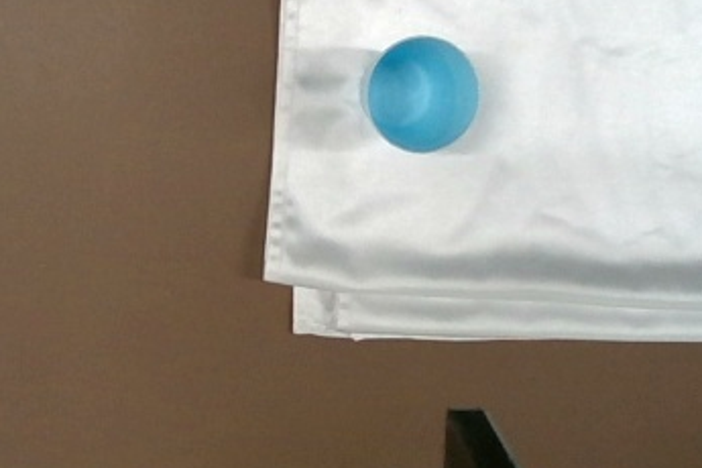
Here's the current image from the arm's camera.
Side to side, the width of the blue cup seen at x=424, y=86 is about 77mm.
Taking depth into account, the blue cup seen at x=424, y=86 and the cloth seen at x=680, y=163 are 233mm apart.
